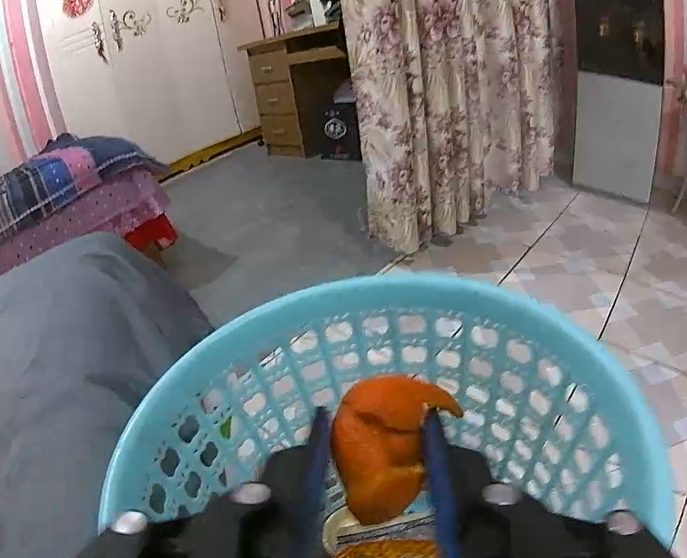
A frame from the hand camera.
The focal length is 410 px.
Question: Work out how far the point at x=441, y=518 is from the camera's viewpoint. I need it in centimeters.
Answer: 7.3

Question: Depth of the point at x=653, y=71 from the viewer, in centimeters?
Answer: 103.3

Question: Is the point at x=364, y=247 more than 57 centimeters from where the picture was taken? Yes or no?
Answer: Yes.

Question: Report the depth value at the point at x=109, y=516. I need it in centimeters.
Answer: 13.5

